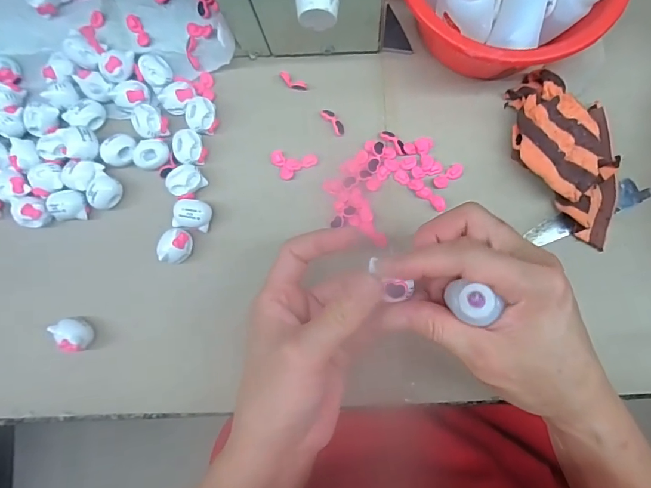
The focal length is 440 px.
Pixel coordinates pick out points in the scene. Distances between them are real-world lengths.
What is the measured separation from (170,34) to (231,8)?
0.078 m

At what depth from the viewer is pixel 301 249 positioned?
0.259m

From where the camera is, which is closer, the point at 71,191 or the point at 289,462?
the point at 289,462

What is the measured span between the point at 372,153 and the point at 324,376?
171 mm

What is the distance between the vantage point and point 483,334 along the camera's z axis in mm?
206

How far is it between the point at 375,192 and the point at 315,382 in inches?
6.11

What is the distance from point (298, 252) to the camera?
0.848 ft

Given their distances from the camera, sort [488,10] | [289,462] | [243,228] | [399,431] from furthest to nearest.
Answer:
1. [243,228]
2. [399,431]
3. [488,10]
4. [289,462]

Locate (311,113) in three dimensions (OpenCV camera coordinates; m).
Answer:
(-0.010, -0.101, 0.336)

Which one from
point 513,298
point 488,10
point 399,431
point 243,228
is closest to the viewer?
point 513,298

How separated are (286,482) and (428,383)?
12.3 cm

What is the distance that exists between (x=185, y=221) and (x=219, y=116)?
0.087 m

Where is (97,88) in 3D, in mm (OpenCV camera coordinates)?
(-167, -115, 332)

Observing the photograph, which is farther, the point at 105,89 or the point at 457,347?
the point at 105,89

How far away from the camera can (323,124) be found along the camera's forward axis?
1.094ft

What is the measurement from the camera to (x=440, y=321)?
21.6cm

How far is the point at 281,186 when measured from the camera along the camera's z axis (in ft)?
1.101

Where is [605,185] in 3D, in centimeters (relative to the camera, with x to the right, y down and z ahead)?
(21.0, -4.4, 31.1)

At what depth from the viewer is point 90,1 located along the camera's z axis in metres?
0.341

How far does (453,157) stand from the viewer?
33.8cm

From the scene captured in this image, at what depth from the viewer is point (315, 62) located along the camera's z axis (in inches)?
13.28

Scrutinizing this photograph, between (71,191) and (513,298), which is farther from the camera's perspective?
(71,191)

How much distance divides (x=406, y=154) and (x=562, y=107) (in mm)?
117
